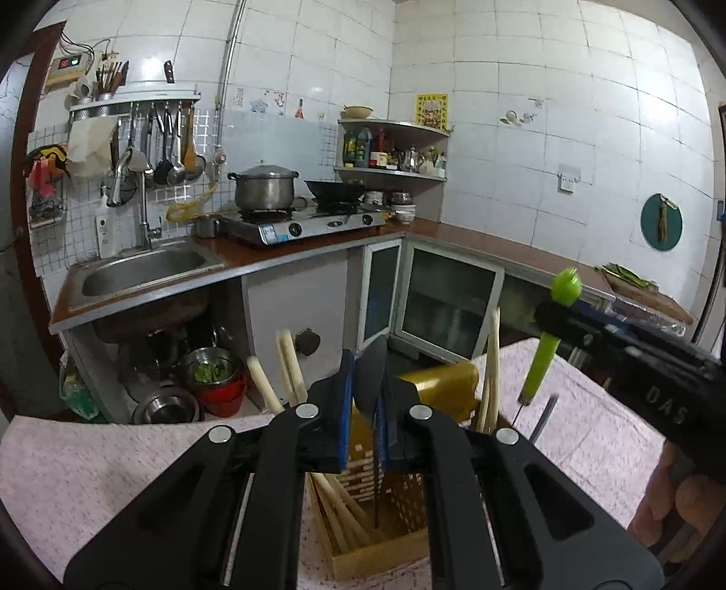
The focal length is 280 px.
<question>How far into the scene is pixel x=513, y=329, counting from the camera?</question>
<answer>124.0 centimeters</answer>
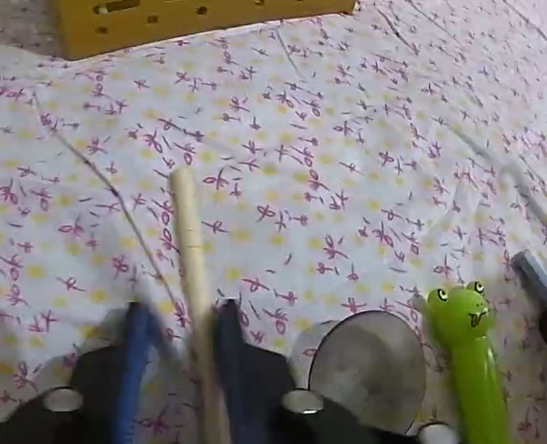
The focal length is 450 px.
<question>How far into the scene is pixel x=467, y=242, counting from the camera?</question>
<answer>16.0 centimeters</answer>
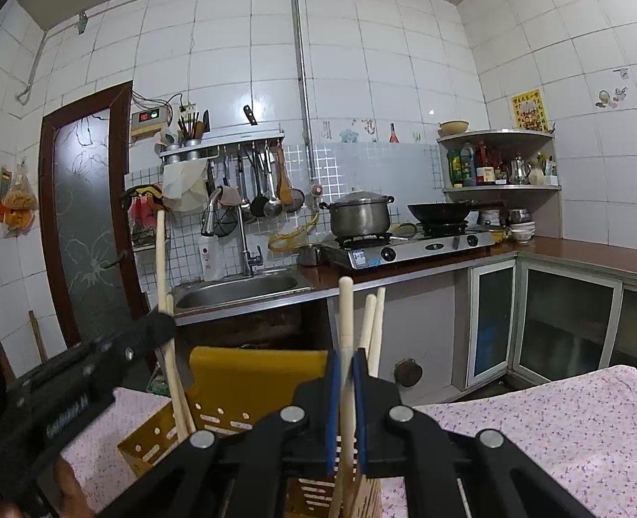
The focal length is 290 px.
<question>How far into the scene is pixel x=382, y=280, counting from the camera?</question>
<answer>93.3 centimeters</answer>
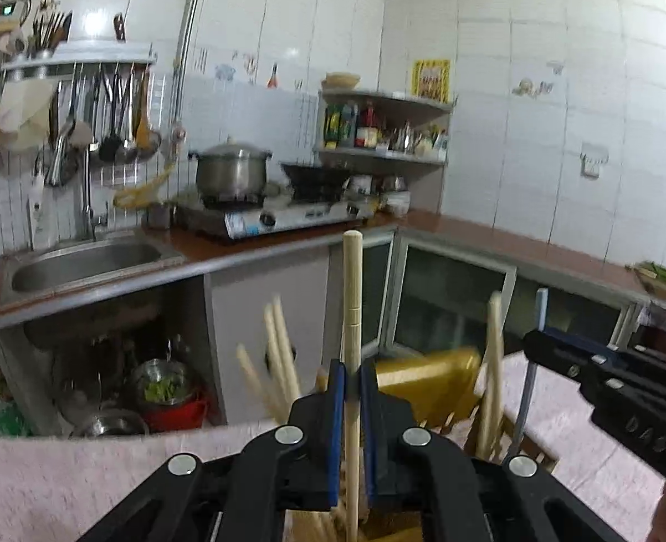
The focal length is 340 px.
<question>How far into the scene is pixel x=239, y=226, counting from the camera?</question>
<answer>94.8 centimeters</answer>
